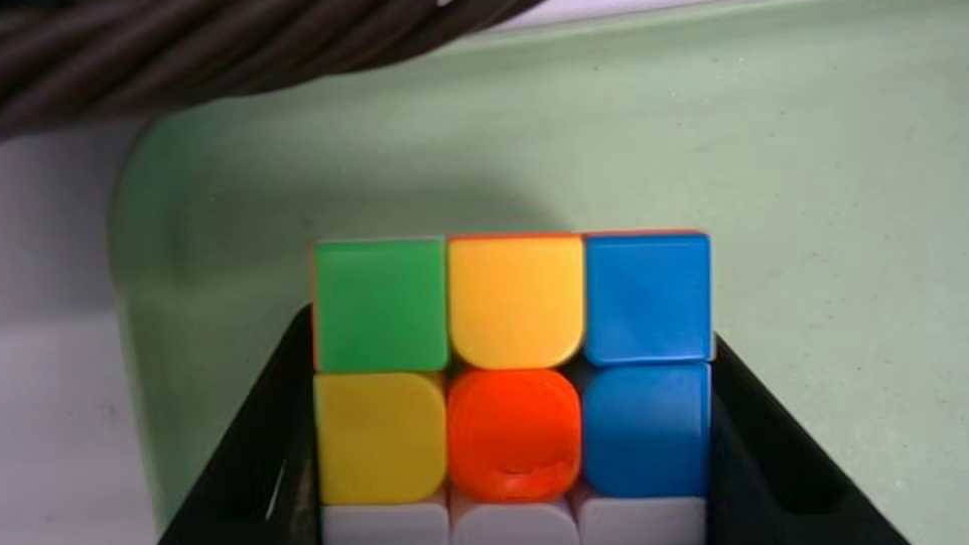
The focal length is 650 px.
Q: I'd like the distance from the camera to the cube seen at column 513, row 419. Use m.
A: 0.088
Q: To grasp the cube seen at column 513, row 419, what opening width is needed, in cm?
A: 1.8
